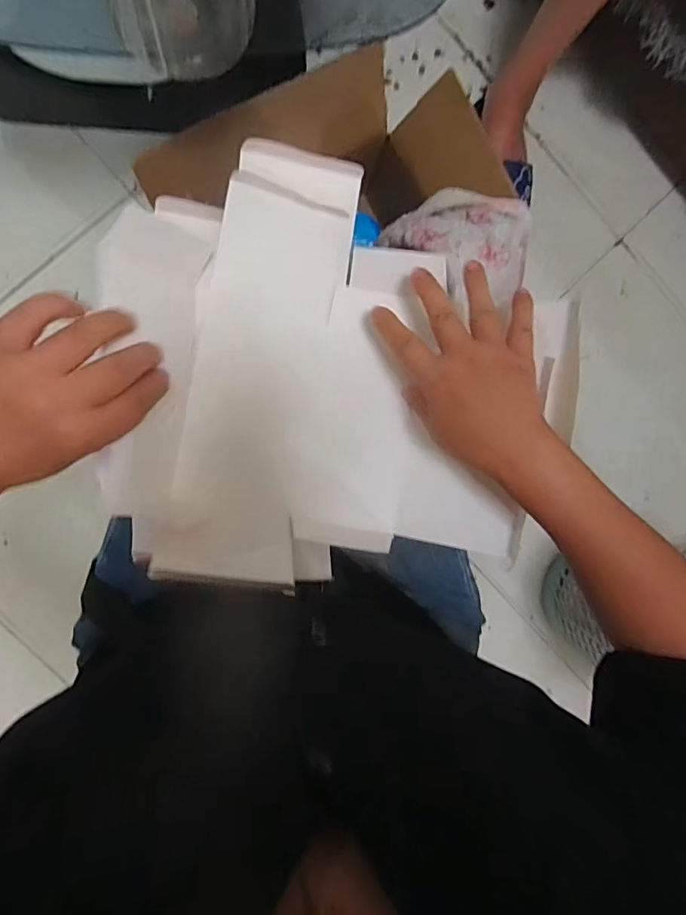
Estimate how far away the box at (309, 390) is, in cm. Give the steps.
Edge pixels: (112, 348), (579, 348)
Real span ~ 35.7 cm
Span in the image = 579 - 112 = 467 px
Focal length ~ 520 px
Distance from the camera = focal length * real span / span in the image = 520 * 35.7 / 467 = 39.8 cm
